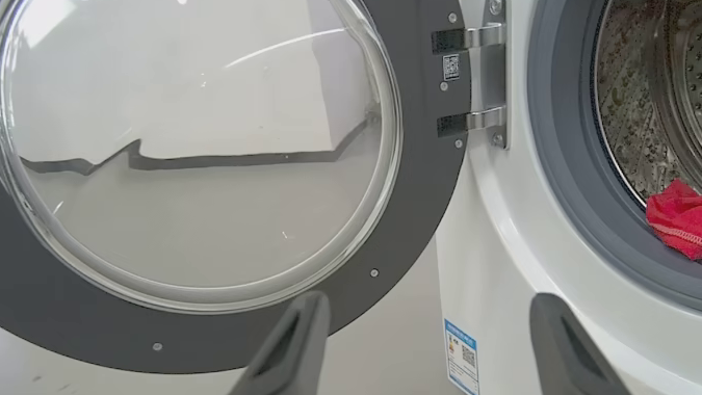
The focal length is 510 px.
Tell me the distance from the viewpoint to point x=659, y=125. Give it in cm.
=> 61.6
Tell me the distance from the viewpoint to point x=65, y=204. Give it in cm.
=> 37.3
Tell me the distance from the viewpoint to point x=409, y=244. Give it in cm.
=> 48.2
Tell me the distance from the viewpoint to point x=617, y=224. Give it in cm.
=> 42.3
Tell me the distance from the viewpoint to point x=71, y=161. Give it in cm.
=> 36.8
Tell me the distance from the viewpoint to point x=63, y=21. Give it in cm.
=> 34.9
